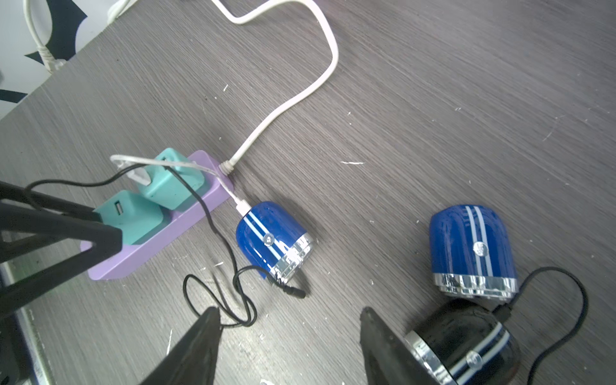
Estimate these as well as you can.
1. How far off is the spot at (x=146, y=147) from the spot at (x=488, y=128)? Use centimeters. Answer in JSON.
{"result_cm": 39.3}
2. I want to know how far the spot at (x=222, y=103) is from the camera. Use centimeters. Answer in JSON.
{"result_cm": 27.5}
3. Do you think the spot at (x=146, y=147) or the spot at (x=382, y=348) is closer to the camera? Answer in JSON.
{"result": "spot at (x=382, y=348)"}
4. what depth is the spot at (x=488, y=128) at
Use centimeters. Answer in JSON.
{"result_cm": 22.0}
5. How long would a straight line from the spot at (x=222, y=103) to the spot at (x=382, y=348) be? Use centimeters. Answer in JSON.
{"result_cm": 28.5}
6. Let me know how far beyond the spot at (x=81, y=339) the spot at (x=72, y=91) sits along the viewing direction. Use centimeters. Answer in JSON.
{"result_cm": 9.1}
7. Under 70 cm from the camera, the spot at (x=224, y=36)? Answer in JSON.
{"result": true}
